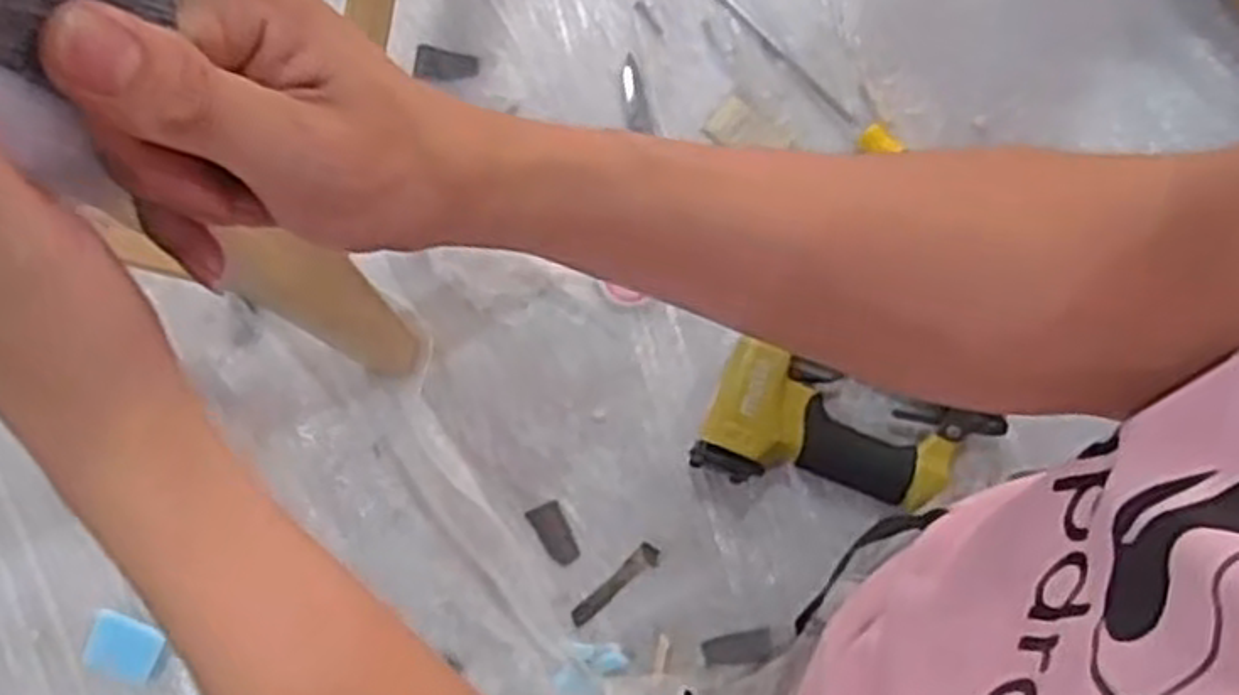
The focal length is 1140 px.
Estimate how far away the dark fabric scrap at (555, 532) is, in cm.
80.8
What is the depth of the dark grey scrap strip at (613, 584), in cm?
79.7
